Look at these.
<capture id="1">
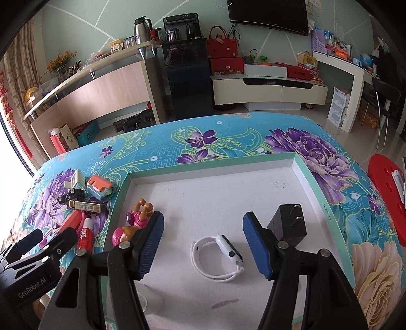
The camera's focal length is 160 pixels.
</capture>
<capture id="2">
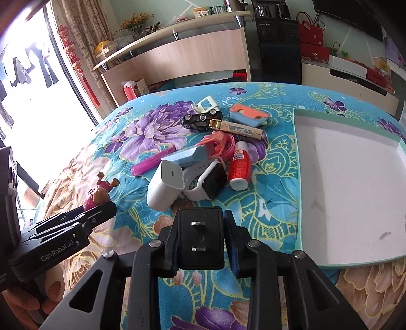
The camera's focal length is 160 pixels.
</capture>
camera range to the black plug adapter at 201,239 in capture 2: 0.09 metres.
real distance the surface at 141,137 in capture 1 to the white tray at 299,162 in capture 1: 0.36 metres.
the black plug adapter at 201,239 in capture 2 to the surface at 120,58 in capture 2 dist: 1.96 metres.
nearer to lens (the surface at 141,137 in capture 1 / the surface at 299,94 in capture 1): The surface at 141,137 in capture 1.
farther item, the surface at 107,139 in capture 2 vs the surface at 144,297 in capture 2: The surface at 107,139 in capture 2.
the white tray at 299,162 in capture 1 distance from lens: 0.22 metres.
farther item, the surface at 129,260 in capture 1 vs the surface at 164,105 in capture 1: The surface at 164,105 in capture 1.
